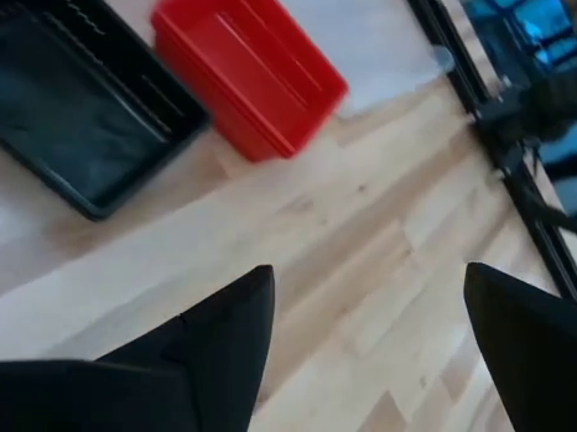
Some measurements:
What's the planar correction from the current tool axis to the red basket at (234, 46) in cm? 11.1 cm to the left; 7.6 cm up.
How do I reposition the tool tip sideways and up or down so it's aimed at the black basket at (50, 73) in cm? 22.1 cm to the left; 5.3 cm up.
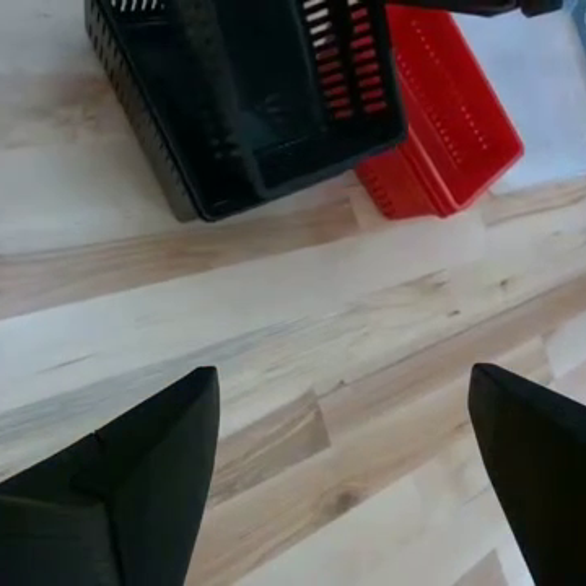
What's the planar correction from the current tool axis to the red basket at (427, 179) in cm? 7.8 cm to the right; 0.9 cm up.
